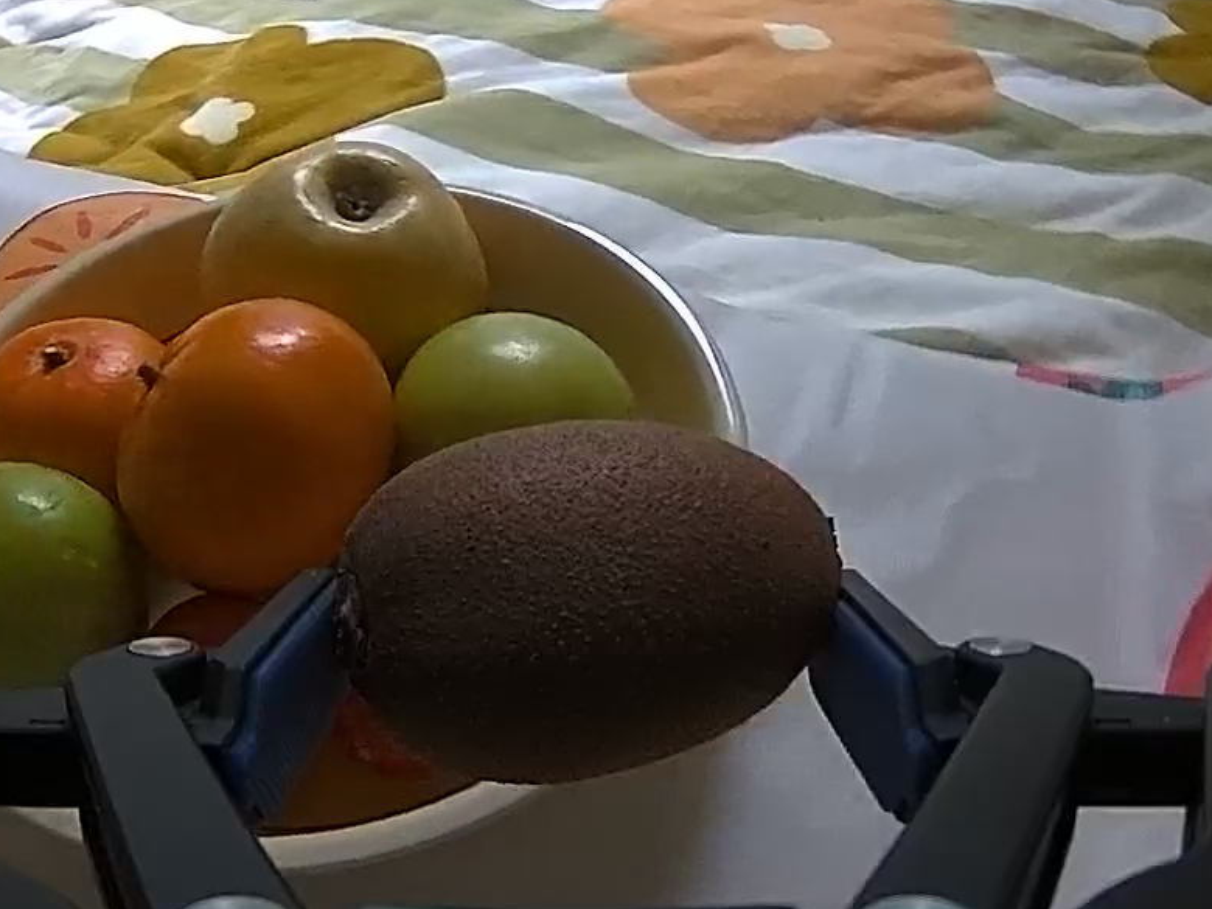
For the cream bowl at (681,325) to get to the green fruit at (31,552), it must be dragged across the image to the left.
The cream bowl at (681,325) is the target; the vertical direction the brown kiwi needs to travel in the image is up.
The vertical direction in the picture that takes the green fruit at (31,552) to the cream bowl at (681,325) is up.
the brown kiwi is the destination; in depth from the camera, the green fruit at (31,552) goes closer
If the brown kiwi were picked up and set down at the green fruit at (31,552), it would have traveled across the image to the left.
